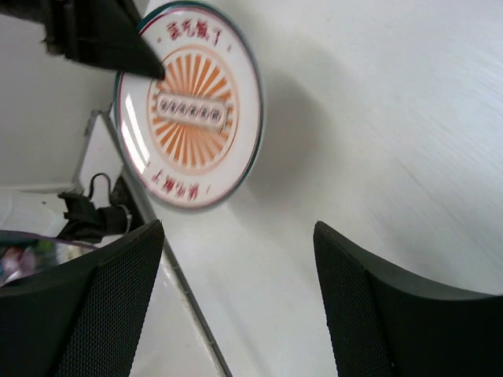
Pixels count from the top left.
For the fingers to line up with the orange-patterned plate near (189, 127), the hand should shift 5.3 cm to the left.
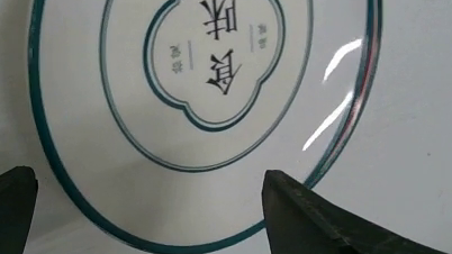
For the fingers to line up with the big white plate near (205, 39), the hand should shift 2.5 cm to the right.
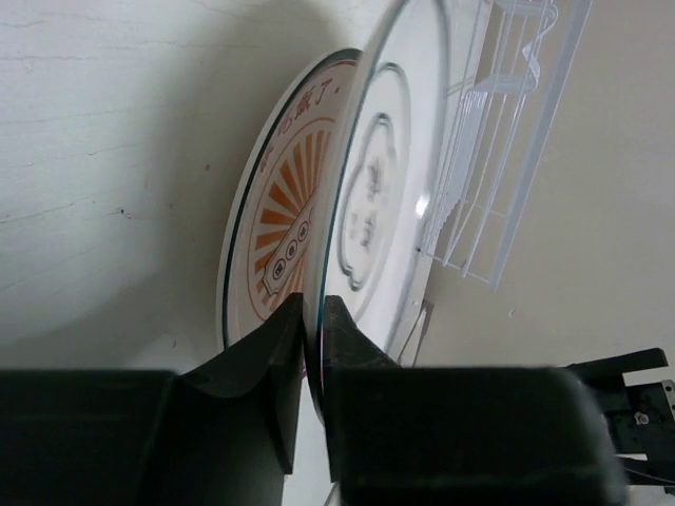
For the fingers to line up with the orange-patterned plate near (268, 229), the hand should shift 2.2 cm to the left.
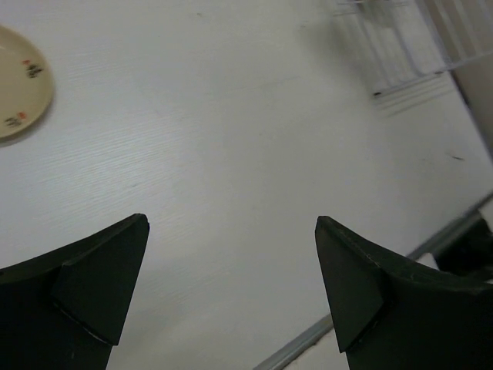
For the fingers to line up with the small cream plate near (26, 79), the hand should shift 26.3 cm to the left.
